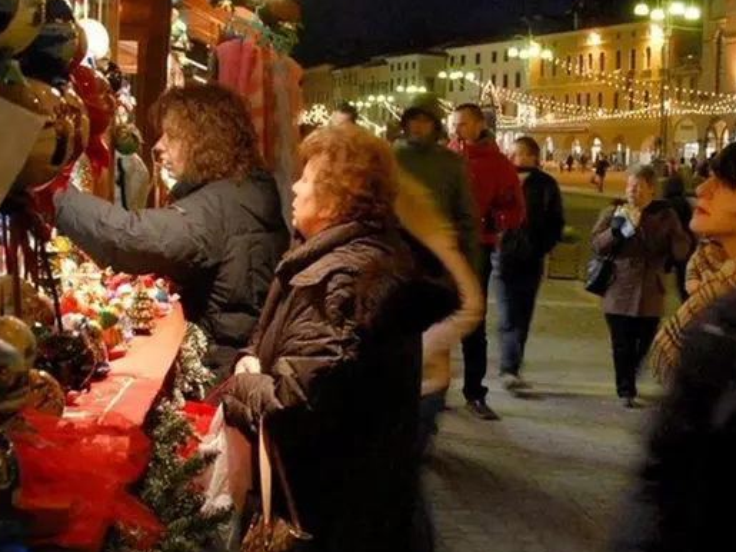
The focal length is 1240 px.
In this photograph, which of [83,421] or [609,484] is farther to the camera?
[609,484]

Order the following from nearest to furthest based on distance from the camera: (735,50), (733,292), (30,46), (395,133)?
(30,46) < (733,292) < (395,133) < (735,50)

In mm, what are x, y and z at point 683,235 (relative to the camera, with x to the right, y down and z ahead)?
(2412, -311, 9400)

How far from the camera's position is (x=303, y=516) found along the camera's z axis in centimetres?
361

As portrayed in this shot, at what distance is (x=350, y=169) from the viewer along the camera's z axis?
3.68m

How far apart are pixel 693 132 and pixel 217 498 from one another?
72.5 m

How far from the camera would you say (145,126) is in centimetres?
852

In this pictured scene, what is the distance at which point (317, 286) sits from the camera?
3.50m

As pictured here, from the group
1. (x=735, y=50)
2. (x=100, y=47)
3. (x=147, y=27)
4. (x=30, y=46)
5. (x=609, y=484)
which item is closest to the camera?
(x=30, y=46)

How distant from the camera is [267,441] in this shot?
3.58m

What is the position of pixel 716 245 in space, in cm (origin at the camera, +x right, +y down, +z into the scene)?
(168, -15, 593)

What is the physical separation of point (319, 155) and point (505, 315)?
609cm

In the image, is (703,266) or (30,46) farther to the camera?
(703,266)

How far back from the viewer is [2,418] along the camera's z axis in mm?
2191

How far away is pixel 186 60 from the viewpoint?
33.5 feet

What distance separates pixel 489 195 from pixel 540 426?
5.72ft

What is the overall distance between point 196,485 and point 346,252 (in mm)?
961

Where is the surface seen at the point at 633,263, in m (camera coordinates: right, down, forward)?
(2.00, -0.09, 9.26)

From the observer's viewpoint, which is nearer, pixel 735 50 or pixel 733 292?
pixel 733 292

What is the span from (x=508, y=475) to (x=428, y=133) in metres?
2.24

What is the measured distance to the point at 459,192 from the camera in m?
7.78

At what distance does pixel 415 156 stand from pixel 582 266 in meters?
10.3

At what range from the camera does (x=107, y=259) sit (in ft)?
13.9
